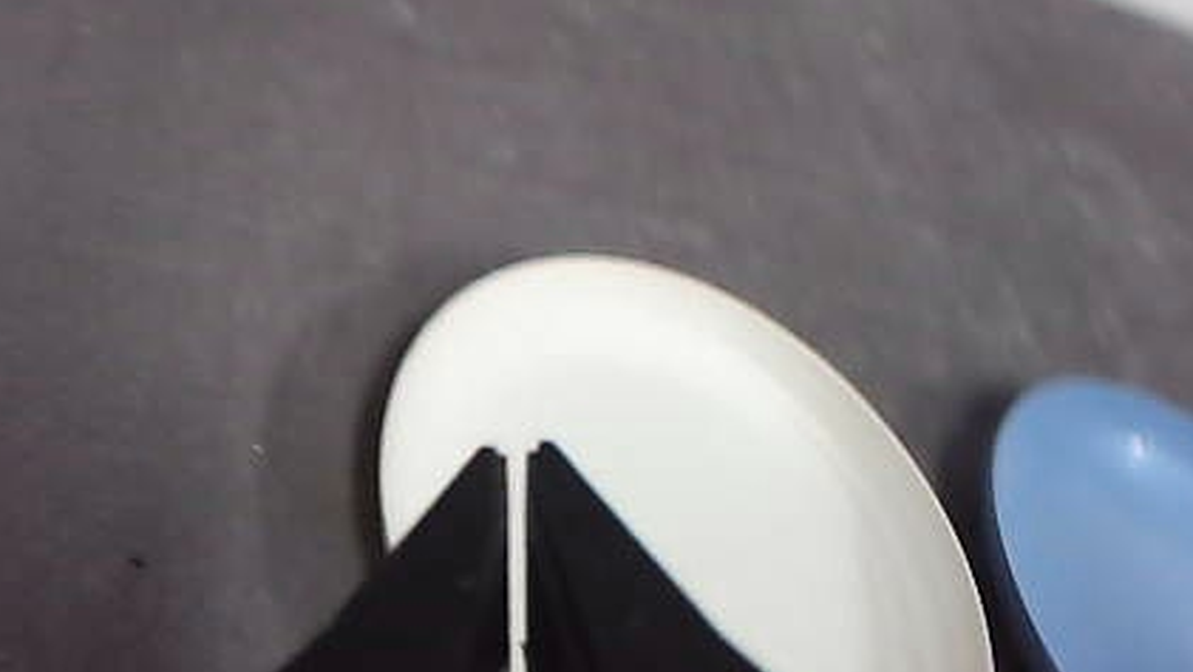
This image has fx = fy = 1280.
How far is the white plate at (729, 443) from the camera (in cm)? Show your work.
Real size ~ 20.3 cm
Edges: (411, 345), (984, 633)
Size in pixels = sqrt((984 - 411)**2 + (633 - 345)**2) = 641 px
Distance from the camera = focal length * real size / size in pixels = 1280 * 20.3 / 641 = 40.5 cm
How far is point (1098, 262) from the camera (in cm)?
64.9
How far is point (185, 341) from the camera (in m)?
0.369
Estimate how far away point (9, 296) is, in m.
0.353
